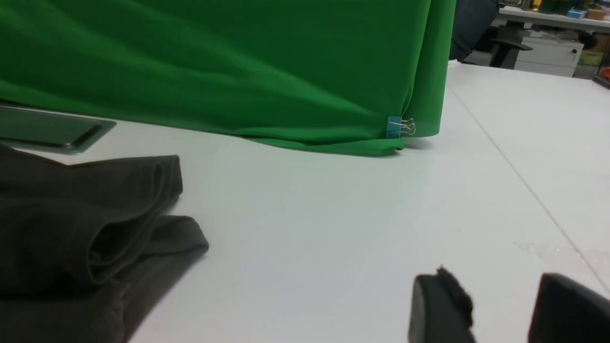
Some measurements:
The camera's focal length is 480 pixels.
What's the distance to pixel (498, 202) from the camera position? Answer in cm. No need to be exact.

57cm

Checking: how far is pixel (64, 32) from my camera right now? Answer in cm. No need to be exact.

62cm

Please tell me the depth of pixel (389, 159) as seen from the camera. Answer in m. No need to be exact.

0.64m

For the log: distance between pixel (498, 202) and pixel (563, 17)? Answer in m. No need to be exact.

2.70m

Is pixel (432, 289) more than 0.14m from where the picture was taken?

No

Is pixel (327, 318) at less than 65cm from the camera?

Yes

